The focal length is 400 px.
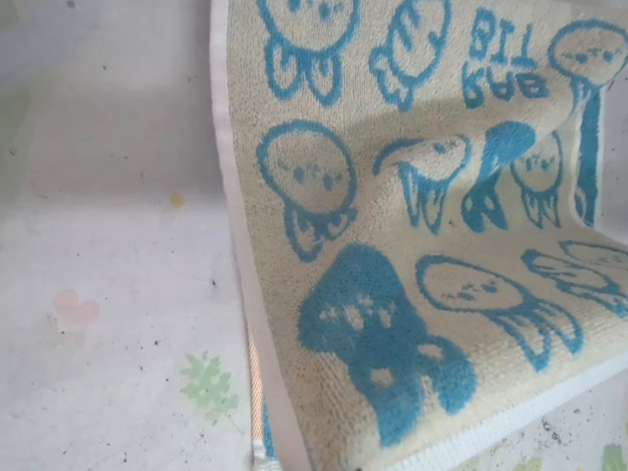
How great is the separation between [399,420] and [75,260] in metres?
0.144

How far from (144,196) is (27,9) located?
2.93 inches

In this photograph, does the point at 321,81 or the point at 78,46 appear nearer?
the point at 78,46

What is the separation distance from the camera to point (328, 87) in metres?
0.195

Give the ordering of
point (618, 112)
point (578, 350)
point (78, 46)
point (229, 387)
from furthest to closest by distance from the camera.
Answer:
point (618, 112), point (229, 387), point (78, 46), point (578, 350)

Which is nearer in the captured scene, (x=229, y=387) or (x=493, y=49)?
(x=229, y=387)

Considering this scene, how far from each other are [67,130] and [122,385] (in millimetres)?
102

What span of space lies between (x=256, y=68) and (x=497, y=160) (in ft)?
0.455

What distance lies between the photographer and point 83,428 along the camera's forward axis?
17.1cm

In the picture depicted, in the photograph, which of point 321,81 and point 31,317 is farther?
point 321,81

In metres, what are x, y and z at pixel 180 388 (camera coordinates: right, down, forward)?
(-0.062, 0.067, 0.184)

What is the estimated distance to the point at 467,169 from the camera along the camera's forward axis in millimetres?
214

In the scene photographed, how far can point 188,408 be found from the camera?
0.610 feet

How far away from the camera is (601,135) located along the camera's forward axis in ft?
0.911

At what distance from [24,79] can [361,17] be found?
0.478 feet

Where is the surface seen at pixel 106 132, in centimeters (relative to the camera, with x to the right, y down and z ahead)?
(-8.5, -3.9, 17.2)

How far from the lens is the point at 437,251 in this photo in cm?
18.4

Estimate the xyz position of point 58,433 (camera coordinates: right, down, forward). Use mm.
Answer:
(-108, 79, 168)

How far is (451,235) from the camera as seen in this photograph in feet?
0.664

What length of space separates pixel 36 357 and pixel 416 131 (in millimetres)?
198

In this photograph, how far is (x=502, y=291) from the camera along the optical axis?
16.1 cm

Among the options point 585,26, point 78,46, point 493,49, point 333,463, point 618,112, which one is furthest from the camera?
point 618,112

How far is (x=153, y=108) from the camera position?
0.178 metres
